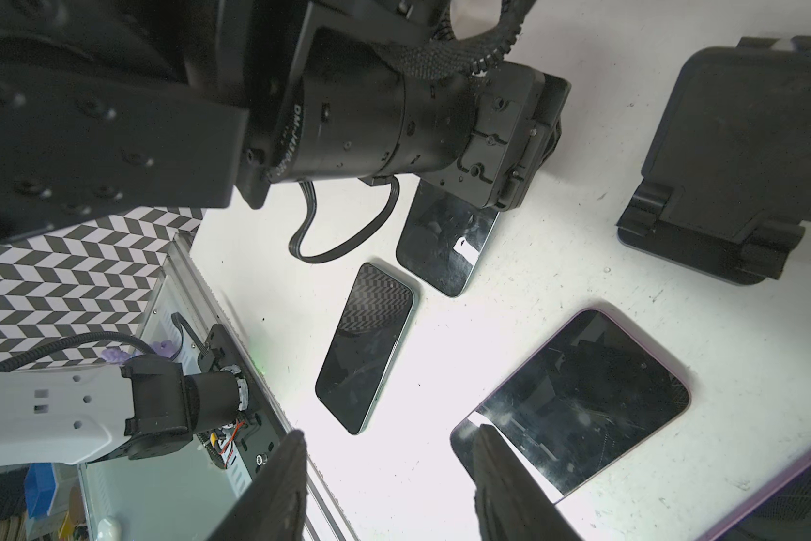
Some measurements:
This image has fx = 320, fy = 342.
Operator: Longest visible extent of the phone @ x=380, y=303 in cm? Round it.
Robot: 15 cm.
